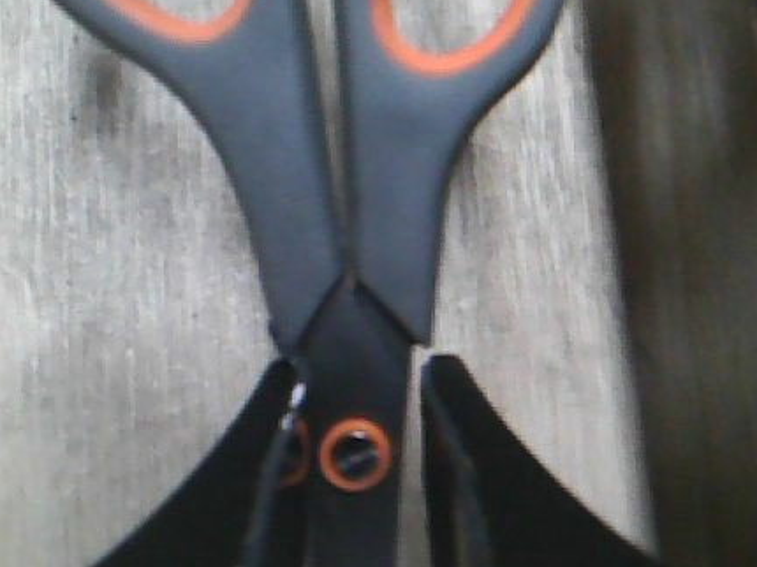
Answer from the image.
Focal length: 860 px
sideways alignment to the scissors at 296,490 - left 10 millimeters
